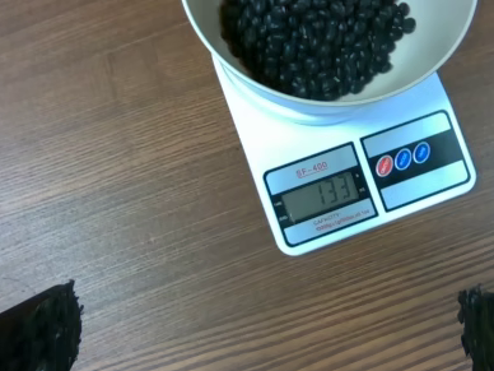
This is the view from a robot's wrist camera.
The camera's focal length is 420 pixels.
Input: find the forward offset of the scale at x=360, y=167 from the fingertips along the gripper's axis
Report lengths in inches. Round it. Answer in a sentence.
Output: The along-axis distance from the fingertips to the scale at x=360, y=167 works out to 7 in.
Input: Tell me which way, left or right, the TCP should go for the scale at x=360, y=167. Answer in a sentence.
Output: The scale at x=360, y=167 is positioned to the gripper's right.
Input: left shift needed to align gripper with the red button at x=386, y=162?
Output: Nope
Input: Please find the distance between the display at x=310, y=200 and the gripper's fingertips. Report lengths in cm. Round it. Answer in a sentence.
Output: The distance separating the display at x=310, y=200 from the fingertips is 19 cm.
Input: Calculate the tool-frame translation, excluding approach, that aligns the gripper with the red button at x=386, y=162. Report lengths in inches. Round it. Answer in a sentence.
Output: To line the gripper up with the red button at x=386, y=162 in its own frame, it should move 3 in right and 2 in down.
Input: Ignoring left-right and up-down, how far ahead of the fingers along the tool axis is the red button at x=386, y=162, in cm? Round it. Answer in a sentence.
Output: For the fingertips to be even with the red button at x=386, y=162, the arm must advance 19 cm.
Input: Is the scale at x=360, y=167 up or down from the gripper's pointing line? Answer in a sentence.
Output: In the gripper's own frame, pointing straight at the scale at x=360, y=167 requires the gripper to move down.
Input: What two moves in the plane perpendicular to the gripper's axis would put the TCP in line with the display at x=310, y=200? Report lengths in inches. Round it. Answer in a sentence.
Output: To center the display at x=310, y=200 on the tool axis, the gripper moves 1 in right and 3 in down.
